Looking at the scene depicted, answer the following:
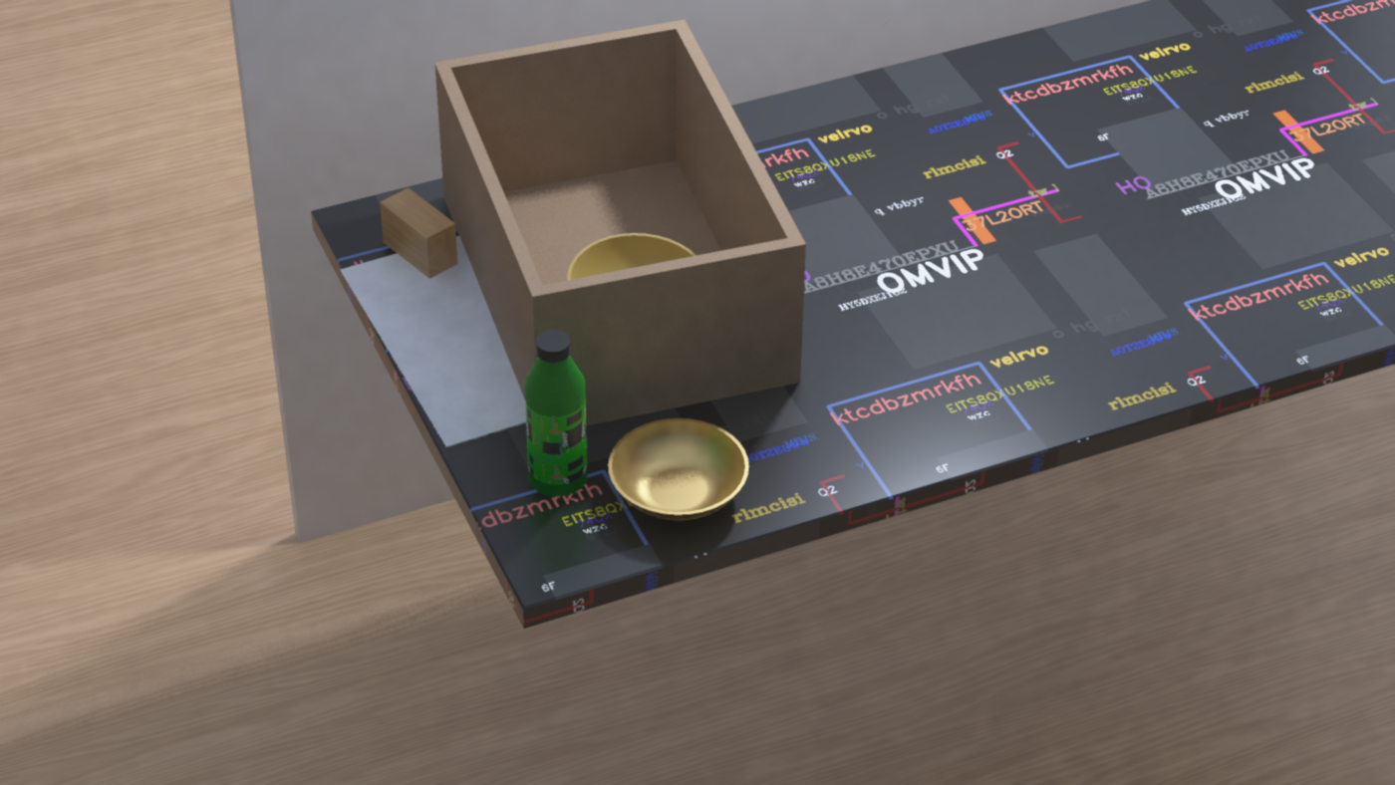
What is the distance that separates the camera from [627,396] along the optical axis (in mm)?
2673

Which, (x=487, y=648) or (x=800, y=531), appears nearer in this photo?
(x=800, y=531)

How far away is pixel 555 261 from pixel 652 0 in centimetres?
45.7

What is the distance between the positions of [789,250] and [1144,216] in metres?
0.488

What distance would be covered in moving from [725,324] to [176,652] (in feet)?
3.353

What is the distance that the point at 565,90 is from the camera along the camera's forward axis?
288.2 cm

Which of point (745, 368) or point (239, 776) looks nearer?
point (745, 368)

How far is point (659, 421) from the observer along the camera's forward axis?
2635mm

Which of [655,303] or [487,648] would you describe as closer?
[655,303]

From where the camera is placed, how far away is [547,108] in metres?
2.890

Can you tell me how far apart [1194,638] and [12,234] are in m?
1.717

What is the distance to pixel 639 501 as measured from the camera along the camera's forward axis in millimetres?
2593

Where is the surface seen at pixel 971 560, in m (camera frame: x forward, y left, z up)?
(3.477, -0.335, -0.205)

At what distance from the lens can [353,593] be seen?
3.429 metres

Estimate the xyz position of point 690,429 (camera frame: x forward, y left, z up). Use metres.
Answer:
(2.639, 0.007, -0.035)

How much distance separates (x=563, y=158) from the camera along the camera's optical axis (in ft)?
9.640

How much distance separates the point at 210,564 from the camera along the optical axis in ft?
11.364
